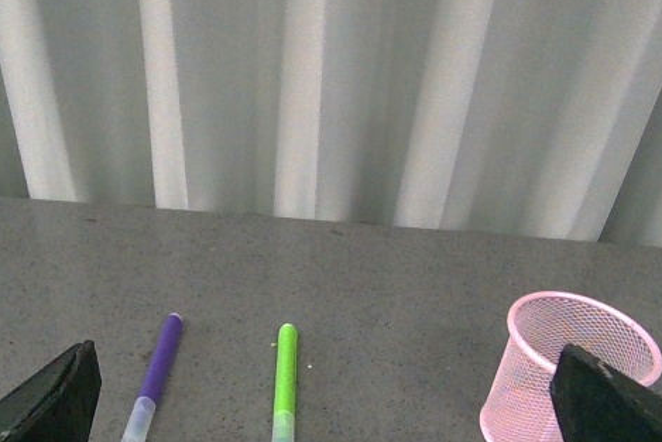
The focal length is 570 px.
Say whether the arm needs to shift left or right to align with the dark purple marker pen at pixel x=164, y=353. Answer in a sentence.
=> The dark purple marker pen at pixel x=164, y=353 lies to the gripper's left.
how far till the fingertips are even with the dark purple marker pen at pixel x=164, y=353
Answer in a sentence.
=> Along where the gripper points, the separation between its tips and the dark purple marker pen at pixel x=164, y=353 is 27.3 cm.
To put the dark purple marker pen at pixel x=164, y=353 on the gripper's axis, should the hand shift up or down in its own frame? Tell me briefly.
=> Shift down.
